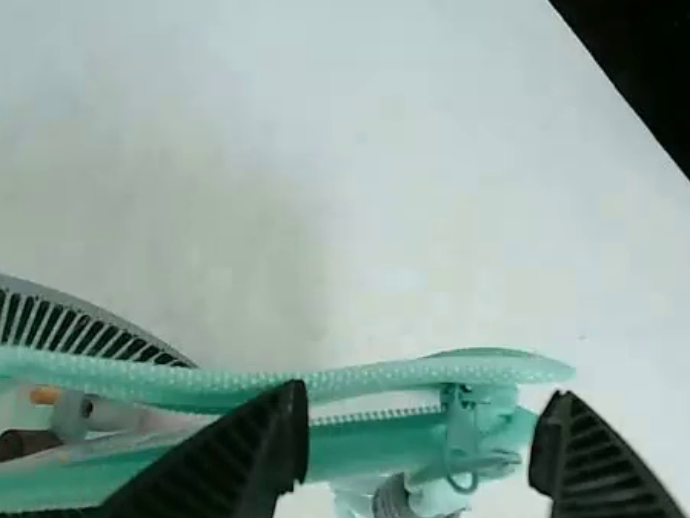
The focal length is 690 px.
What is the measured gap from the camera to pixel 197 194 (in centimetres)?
37.2

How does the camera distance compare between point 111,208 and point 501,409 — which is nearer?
point 501,409

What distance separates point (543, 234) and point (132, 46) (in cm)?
26.3

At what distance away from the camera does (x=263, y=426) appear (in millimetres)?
116

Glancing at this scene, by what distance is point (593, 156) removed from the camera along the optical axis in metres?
0.46

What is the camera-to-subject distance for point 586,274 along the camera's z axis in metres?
0.42

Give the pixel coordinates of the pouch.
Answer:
(346, 386)

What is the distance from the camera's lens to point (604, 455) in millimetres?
108

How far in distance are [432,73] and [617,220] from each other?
150 millimetres

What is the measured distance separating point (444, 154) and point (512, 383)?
29.8 centimetres

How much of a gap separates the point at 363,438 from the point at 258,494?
0.04 meters

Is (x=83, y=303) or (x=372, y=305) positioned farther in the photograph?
(x=372, y=305)

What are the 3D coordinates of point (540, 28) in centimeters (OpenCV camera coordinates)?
(13.5, -15.9, 48.9)

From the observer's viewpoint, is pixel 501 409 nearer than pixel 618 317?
Yes

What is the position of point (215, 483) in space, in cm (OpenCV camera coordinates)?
(-1.9, 3.3, 10.2)

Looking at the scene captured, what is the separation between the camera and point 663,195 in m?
0.46

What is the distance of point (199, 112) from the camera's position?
391mm

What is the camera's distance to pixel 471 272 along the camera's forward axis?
399 mm
